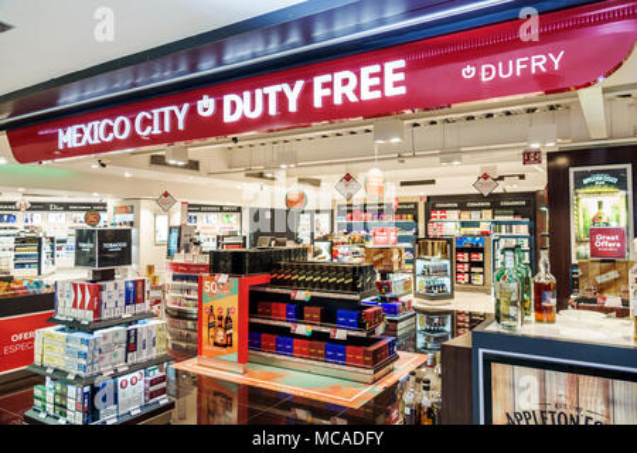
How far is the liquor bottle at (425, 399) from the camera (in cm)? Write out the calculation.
Endpoints: (424, 378), (426, 424)
Physical size ≈ 23.8 cm
Apparent size = √((426 − 424)² + (424 − 378)²) = 46 px
Focal length ≈ 420 px
Distance from the camera = focal length × physical size ÷ apparent size = 420 × 23.8 ÷ 46 = 217.3 cm
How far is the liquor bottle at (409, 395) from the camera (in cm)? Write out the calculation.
Endpoints: (409, 374), (409, 424)
Physical size ≈ 26.2 cm
Apparent size = 424 − 374 = 50 px
Distance from the camera = focal length × physical size ÷ apparent size = 420 × 26.2 ÷ 50 = 220.1 cm
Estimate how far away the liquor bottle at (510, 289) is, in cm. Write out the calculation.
Endpoints: (508, 248), (508, 330)
Physical size ≈ 38.3 cm
Apparent size = 330 − 248 = 82 px
Distance from the camera = focal length × physical size ÷ apparent size = 420 × 38.3 ÷ 82 = 196.2 cm
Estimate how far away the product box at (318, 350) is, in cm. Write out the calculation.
Endpoints: (317, 341), (317, 360)
Physical size ≈ 24.1 cm
Apparent size = 360 − 341 = 19 px
Distance from the camera = focal length × physical size ÷ apparent size = 420 × 24.1 ÷ 19 = 532.7 cm
